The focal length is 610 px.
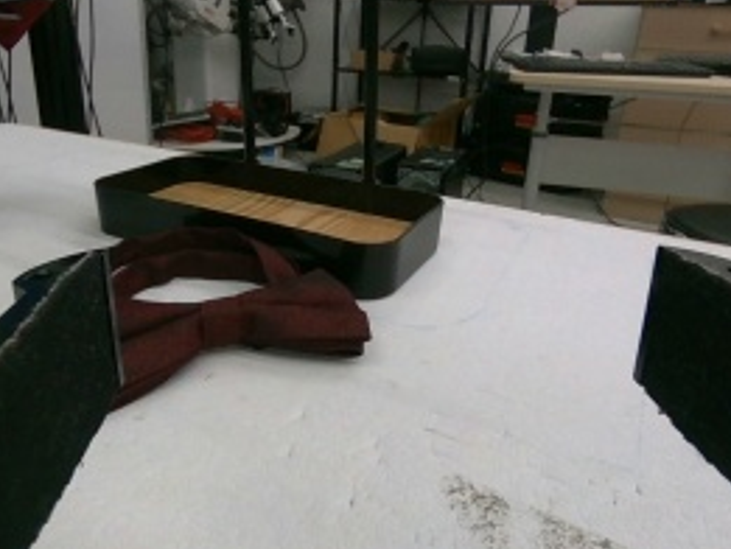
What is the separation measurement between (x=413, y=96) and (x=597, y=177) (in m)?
1.533

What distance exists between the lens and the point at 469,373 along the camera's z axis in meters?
0.248

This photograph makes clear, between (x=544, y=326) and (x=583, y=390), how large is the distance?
0.050 meters

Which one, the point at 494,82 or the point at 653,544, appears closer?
the point at 653,544

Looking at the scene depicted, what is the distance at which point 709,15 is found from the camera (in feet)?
6.932

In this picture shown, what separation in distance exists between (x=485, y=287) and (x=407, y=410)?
120 mm

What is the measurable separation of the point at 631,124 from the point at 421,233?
2334mm

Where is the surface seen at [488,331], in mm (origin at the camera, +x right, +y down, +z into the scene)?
(55, 26, 281)

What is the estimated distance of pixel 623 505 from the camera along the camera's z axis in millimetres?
188

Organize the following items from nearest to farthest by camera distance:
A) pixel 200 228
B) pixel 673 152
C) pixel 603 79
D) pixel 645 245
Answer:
1. pixel 200 228
2. pixel 645 245
3. pixel 603 79
4. pixel 673 152

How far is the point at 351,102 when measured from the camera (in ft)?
10.976

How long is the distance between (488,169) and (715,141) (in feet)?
3.107

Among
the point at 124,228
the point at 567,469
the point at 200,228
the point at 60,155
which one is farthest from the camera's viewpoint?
the point at 60,155

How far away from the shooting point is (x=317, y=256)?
11.71 inches

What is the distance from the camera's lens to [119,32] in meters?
2.326

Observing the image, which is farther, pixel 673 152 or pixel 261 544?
pixel 673 152

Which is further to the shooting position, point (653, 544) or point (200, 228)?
point (200, 228)

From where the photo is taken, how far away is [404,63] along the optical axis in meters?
2.995

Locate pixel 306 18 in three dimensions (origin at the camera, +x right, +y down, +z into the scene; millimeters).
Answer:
(-323, -1400, 3256)

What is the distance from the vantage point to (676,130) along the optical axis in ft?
7.492

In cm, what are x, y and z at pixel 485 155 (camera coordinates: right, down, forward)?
(55.3, -55.5, 286.7)

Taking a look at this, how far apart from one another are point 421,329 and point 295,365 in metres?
0.064

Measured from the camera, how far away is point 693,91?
1.293 meters
